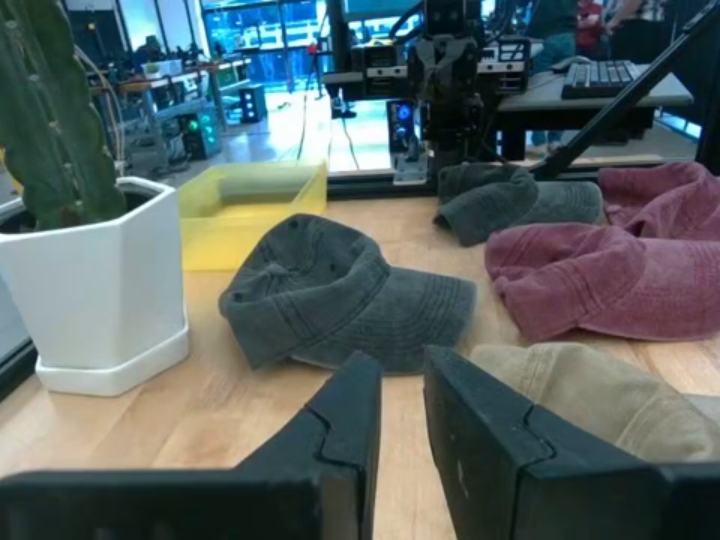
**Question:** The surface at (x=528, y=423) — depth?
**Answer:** approximately 68 millimetres

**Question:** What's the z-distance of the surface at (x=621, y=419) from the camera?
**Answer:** approximately 255 millimetres

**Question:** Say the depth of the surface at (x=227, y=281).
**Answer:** approximately 530 millimetres

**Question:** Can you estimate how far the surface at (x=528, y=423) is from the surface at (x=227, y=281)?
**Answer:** approximately 492 millimetres

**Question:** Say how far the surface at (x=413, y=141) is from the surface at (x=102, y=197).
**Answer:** approximately 562 millimetres

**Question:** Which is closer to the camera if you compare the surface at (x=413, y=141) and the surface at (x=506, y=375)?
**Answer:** the surface at (x=506, y=375)

